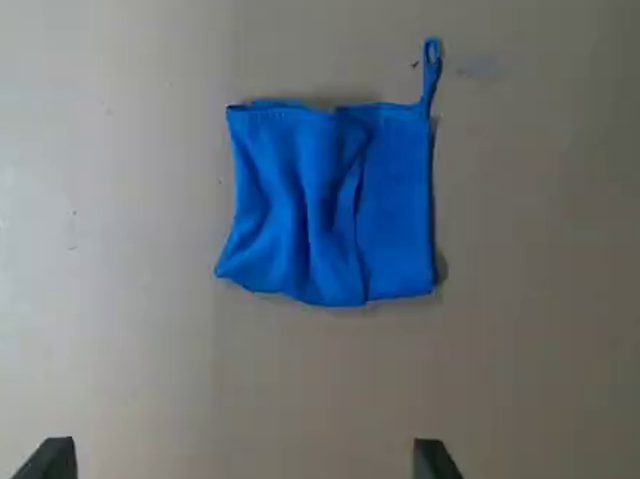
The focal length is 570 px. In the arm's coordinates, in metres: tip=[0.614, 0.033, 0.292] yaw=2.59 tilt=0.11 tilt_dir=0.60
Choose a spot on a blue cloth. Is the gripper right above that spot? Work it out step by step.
Blue cloth: pixel (331, 227)
Where the gripper would land: (285, 241)
Offset right in the image ≈ 0.034 m
Offset up in the image ≈ 0.010 m
Image right, in the arm's axes = (cos(yaw), sin(yaw)) = (cos(2.59), sin(2.59)) = (-0.852, 0.524)
Image up, in the arm's axes = (-sin(yaw), cos(yaw)) = (-0.524, -0.852)
Move = offset right × image right + offset up × image up = 0.034 × (-0.852, 0.524) + 0.010 × (-0.524, -0.852) = (-0.034, 0.009) m
Goal = tip + move = (0.614, 0.033) + (-0.034, 0.009) = (0.580, 0.042) m
Length of the move = √((-0.034)² + 0.009²) = 0.035 m
Lined up (within 0.02 m)? 0.035 ≥ 0.02, so no
